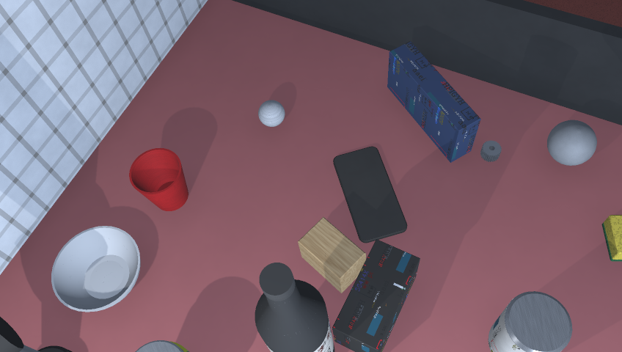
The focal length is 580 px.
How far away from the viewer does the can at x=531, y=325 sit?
658 millimeters
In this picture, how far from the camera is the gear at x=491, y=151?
874 millimeters
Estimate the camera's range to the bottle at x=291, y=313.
555 millimeters
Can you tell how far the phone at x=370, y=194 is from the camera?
866 millimeters
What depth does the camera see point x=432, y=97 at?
842 millimeters
